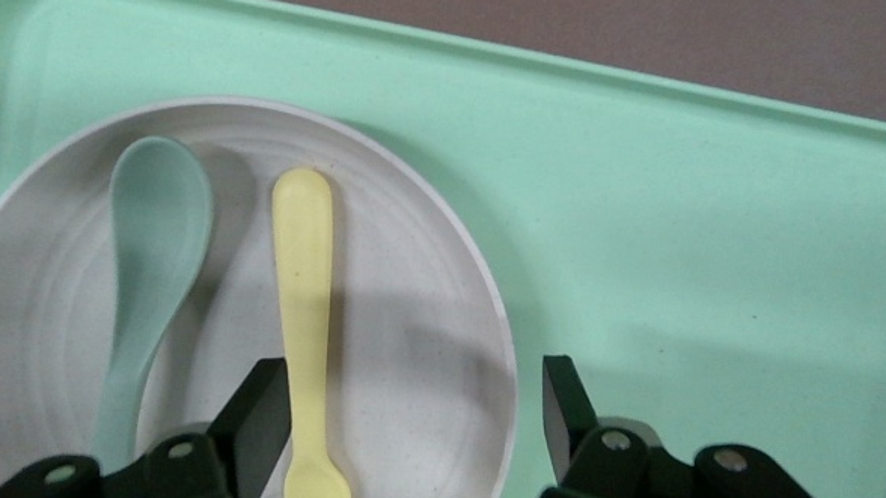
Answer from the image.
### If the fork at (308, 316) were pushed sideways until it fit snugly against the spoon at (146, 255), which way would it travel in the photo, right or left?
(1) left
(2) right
1

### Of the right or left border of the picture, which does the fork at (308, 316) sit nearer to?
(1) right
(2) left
2

